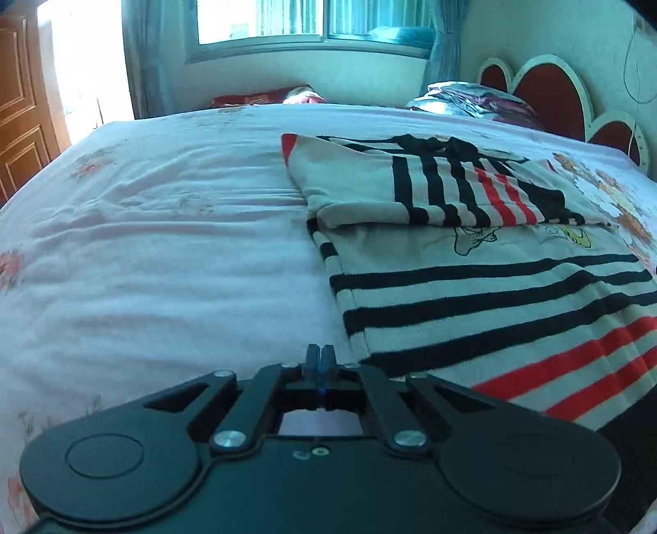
<question>what's the gap in depth from pixel 575,218 to the red headboard located at 546,95
Report lengths in centimetres. Answer in JSON.</question>
<answer>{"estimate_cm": 84.3}</answer>
<question>What's the distance to pixel 348,335 from the camera position (centimetres)? Answer in JSON.</question>
<answer>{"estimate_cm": 18.0}</answer>
<question>In this picture, how far from the camera is the bed sheet located at 164,247 (centimetres)? Answer in JSON.</question>
<answer>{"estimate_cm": 23.7}</answer>
<question>Pixel 472,63 vs pixel 463,171: how much deeper into the scene is the first (centimetres)? Answer in JSON.</question>
<answer>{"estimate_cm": 127.1}</answer>
<question>What distance is the small cream sweater located at 493,296 from the camera at (centimetres)? Answer in JSON.</question>
<answer>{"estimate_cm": 20.5}</answer>
<question>How much distance separates the camera from pixel 154,213 (centimetres)? Answer in JSON.</question>
<answer>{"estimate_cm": 27.1}</answer>
<question>What's the depth of pixel 545,303 in this frame (centimetres)? Answer in JSON.</question>
<answer>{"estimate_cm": 20.1}</answer>
<question>Depth reading at pixel 172,58 (centimetres)? Answer in JSON.</question>
<answer>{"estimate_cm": 137.0}</answer>
